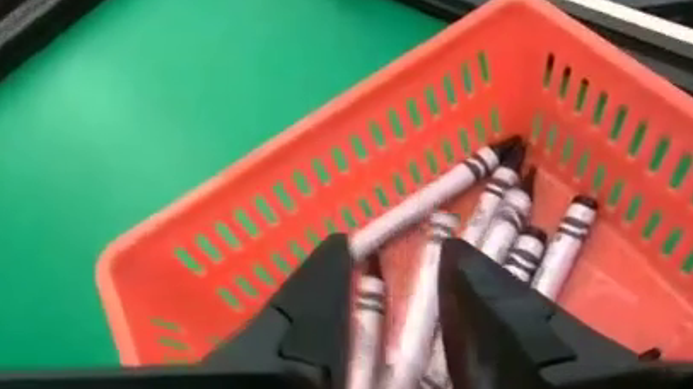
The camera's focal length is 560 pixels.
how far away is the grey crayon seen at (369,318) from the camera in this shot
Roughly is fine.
18 centimetres
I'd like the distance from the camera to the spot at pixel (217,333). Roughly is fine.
18 centimetres
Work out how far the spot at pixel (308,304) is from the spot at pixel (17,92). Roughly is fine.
31 centimetres
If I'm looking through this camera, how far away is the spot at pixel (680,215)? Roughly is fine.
15 centimetres
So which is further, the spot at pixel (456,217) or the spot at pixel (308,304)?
The spot at pixel (456,217)
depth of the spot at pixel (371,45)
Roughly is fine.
25 centimetres
